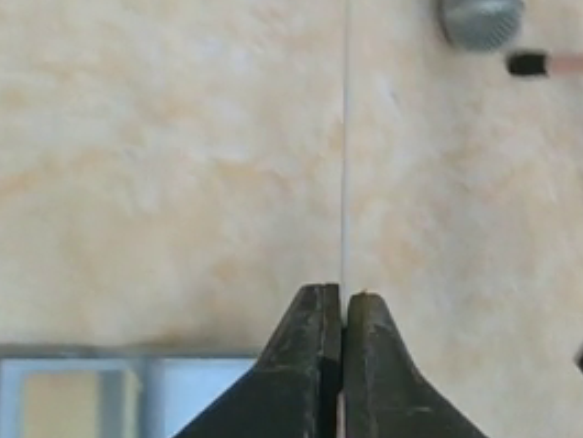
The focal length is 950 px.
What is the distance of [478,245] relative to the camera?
0.610 meters

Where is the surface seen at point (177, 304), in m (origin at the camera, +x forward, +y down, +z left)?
(0.443, 0.039, 0.052)

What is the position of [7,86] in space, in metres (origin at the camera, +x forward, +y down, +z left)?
(0.396, -0.055, 0.116)

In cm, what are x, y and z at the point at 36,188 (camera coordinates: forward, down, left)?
(40.1, -1.3, 10.6)

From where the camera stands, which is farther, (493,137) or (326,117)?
(493,137)

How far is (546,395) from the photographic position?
0.647 metres

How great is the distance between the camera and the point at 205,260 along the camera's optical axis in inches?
18.04

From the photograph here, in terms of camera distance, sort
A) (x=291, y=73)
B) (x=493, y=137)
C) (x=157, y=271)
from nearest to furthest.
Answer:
(x=157, y=271), (x=291, y=73), (x=493, y=137)

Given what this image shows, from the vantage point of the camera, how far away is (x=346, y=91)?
539 millimetres

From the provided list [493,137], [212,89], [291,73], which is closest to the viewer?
[212,89]

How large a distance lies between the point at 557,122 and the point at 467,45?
13.1cm

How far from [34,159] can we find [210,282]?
105mm

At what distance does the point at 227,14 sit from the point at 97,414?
8.16 inches

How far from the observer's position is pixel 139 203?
435 mm

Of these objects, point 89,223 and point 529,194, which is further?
point 529,194

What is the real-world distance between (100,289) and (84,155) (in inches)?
2.31

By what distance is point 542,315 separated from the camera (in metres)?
0.654

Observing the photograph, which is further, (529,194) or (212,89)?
(529,194)

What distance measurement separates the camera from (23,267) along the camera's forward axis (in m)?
0.393

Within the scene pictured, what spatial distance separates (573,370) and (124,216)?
15.17 inches

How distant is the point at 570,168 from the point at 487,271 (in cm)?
13.8

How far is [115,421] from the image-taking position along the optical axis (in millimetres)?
408

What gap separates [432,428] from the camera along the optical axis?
89 mm
